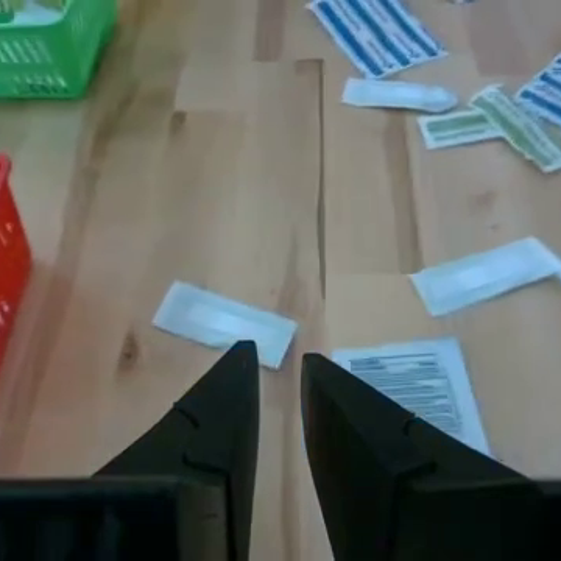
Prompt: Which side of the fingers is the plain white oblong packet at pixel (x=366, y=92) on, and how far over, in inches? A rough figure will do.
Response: Right by 3 inches

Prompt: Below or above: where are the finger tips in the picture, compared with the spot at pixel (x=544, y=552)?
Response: Above

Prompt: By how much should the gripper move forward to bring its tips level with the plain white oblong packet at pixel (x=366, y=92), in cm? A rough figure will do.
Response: 21 centimeters

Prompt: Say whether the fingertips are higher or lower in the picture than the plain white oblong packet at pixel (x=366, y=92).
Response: Lower

